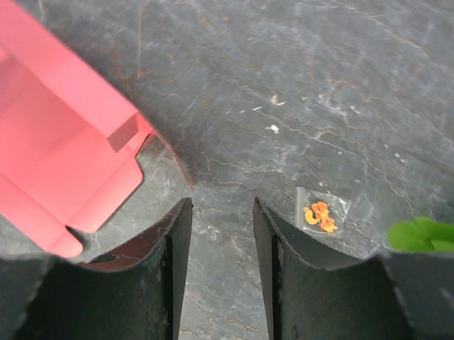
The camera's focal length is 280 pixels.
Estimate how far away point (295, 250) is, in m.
0.080
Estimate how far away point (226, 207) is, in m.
0.238
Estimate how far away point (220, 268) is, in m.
0.238
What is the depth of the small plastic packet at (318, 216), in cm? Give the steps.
Actual size ≈ 3.6 cm
Endpoints: (315, 233), (324, 193)
Size in pixels = √((324 - 315)² + (233 - 193)²) = 41 px
Depth = focal length × actual size / size in pixels = 280 × 3.6 / 41 = 24.6 cm
